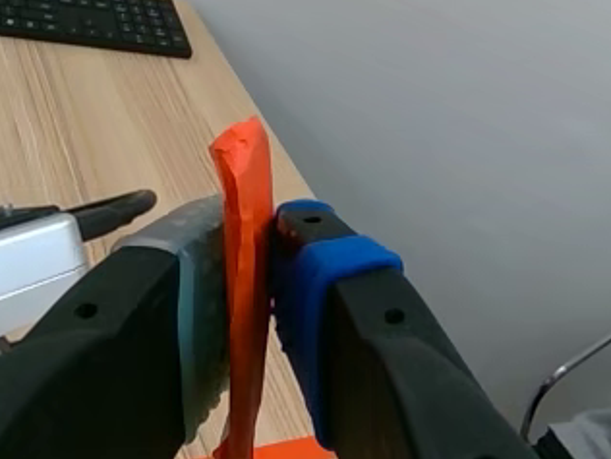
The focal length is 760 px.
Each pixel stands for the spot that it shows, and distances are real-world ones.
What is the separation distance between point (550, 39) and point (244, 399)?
825mm

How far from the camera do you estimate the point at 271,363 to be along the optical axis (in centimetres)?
55.4

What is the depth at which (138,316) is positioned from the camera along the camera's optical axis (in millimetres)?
91

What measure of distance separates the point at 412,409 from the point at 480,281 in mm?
1005

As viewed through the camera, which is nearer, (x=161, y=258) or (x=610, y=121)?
(x=161, y=258)

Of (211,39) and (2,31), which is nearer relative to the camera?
(2,31)

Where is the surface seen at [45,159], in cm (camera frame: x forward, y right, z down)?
(63.7, -21.6, -5.8)

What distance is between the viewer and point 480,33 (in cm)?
87.5

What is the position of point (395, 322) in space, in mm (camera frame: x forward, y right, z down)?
(92, 11, 11)

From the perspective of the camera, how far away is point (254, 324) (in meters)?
0.121

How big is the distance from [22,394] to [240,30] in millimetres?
928

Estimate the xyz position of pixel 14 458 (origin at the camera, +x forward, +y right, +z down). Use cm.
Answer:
(6.8, -2.6, 2.0)

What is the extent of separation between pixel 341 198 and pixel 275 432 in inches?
22.36

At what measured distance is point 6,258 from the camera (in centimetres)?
19.3

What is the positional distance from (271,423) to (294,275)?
421 millimetres

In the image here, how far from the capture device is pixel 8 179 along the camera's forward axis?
23.73 inches

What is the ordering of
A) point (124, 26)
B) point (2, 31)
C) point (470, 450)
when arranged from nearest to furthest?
point (470, 450)
point (2, 31)
point (124, 26)

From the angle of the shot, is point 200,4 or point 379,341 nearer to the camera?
point 379,341

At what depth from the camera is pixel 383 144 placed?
3.227ft

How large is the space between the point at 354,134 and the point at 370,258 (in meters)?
0.895

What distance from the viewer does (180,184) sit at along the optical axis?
0.674m

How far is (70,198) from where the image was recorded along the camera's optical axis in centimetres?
61.2

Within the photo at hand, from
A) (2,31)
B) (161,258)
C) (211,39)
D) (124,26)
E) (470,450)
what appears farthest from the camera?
(211,39)
